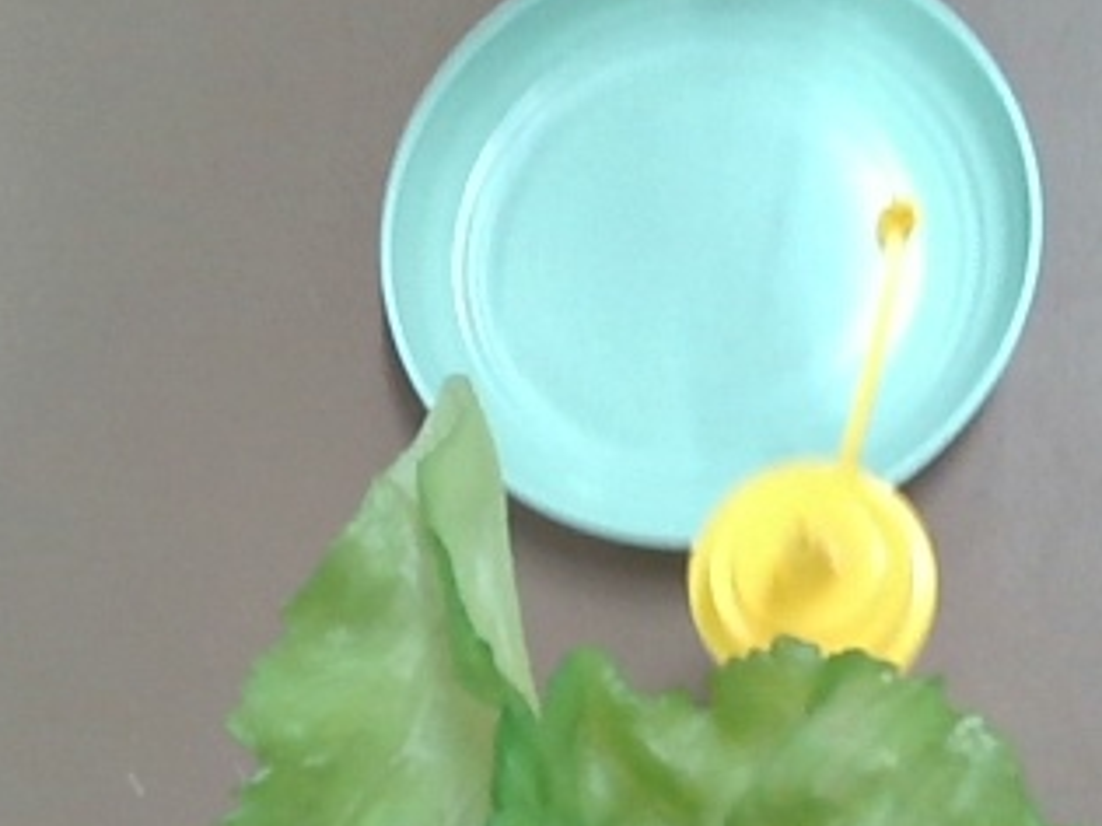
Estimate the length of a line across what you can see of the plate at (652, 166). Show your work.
True span ~ 19.7 cm
Edge pixels: (388, 322), (1025, 133)
Span in the image = sqrt((1025 - 388)**2 + (322 - 133)**2) = 664 px
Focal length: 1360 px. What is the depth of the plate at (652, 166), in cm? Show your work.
Depth = focal length * true span / span in the image = 1360 * 19.7 / 664 = 40.3 cm
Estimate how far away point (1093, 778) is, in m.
0.37
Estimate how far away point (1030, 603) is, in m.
0.38
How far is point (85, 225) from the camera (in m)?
0.46
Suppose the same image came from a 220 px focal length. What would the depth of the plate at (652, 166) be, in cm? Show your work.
Depth = focal length * true span / span in the image = 220 * 19.7 / 664 = 6.5 cm
